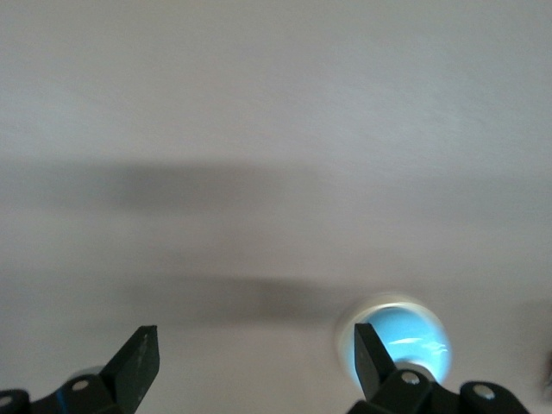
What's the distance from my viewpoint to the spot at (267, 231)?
8.5 in

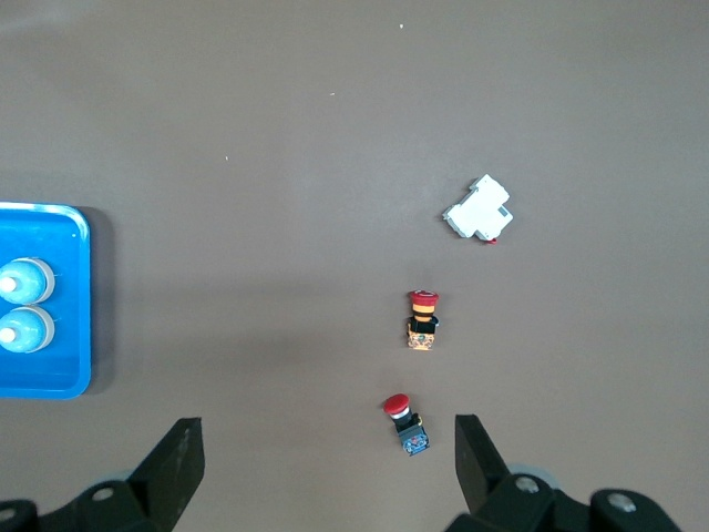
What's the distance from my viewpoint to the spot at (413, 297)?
22.8 in

